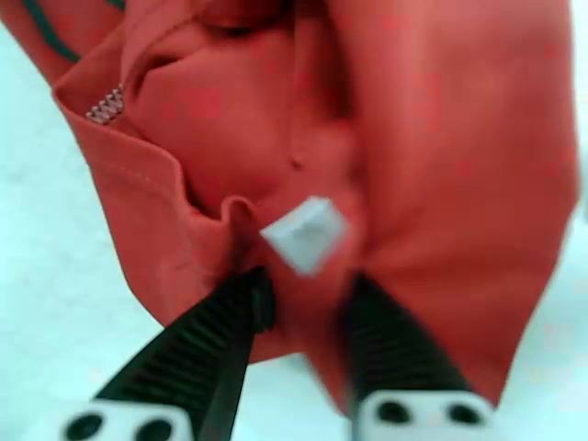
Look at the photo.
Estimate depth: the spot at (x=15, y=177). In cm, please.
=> 14.8 cm
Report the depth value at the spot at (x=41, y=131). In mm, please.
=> 141 mm
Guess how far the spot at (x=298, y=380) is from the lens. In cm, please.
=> 18.4 cm
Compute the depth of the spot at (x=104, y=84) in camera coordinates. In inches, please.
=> 5.0 in
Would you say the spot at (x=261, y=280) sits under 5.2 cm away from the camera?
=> Nope
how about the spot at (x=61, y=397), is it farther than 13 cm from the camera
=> Yep
